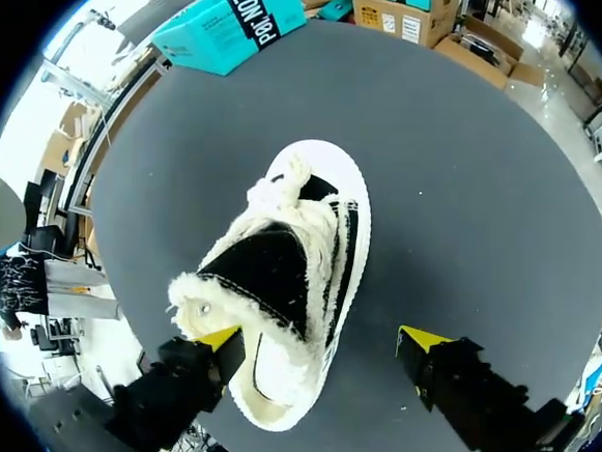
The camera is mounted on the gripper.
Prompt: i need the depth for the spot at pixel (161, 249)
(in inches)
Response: Around 10.2 in.

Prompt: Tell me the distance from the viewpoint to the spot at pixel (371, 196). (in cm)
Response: 19.9 cm, roughly.

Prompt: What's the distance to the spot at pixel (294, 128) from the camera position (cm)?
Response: 24.1 cm from the camera.

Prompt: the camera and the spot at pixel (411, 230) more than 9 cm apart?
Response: yes

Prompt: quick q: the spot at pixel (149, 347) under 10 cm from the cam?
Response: no

